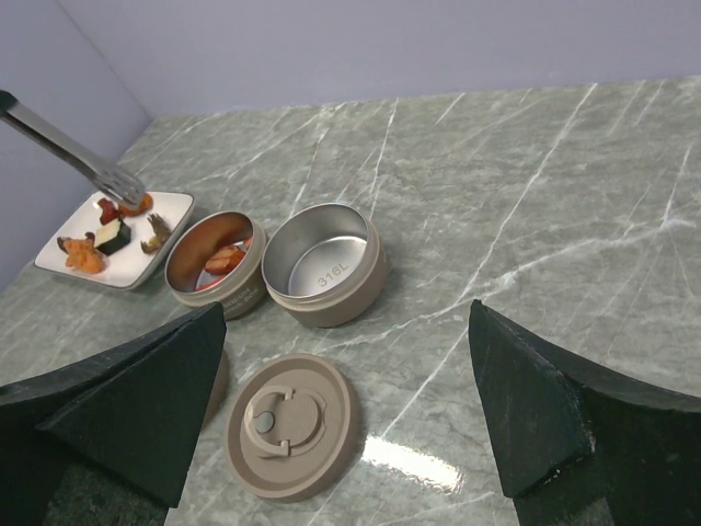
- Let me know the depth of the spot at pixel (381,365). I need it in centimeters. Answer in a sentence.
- It's roughly 36.6 centimetres from the lens.
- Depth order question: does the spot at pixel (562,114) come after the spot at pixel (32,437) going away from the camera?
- yes
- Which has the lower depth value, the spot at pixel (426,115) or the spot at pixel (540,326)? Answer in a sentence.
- The spot at pixel (540,326) is in front.
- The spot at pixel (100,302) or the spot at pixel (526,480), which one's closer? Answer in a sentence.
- The spot at pixel (526,480) is nearer the lens.
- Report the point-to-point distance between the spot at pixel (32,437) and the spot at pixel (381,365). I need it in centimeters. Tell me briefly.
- Around 31.7 centimetres.
